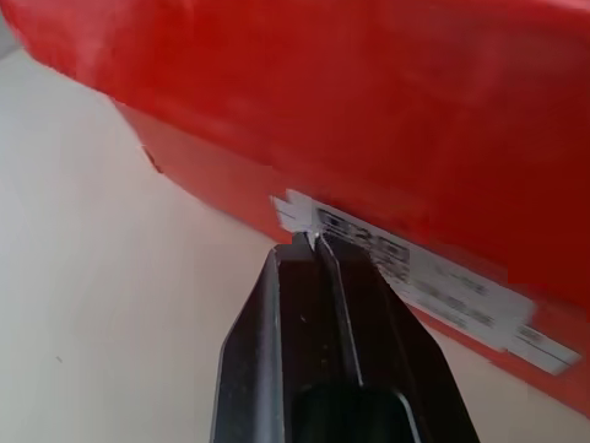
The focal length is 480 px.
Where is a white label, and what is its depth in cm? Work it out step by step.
Pixel: (420, 286)
Opposite edges: (275, 206), (578, 357)
Span in the image = √((578 - 275)² + (357 - 206)²) = 339 px
Real span ≈ 6.5 cm
Distance from the camera = focal length × real span / span in the image = 480 × 6.5 / 339 = 9.2 cm
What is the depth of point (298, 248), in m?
0.092
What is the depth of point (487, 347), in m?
0.106
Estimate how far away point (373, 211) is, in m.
0.081
